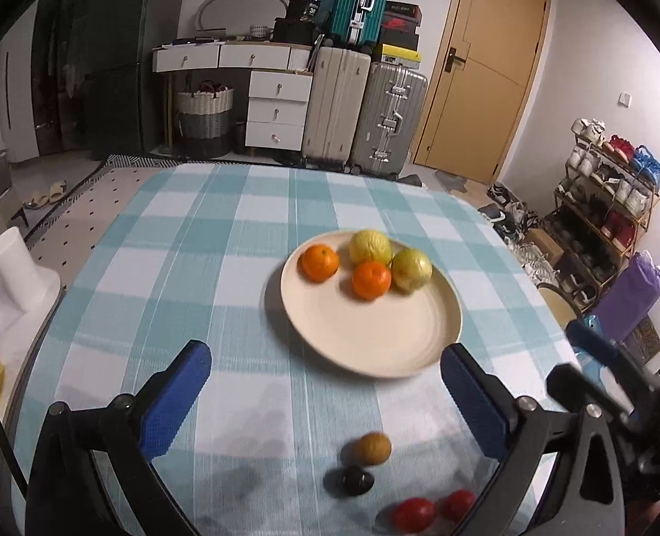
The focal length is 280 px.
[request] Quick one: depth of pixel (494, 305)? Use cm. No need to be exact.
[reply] That's 40 cm.
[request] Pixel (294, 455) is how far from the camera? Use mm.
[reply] Pixel (294, 455) sits about 201 mm away.
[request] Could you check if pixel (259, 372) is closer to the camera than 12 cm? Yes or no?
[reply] No
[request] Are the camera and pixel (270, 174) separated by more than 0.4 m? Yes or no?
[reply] Yes
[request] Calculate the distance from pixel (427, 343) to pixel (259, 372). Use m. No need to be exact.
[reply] 0.20 m or so.
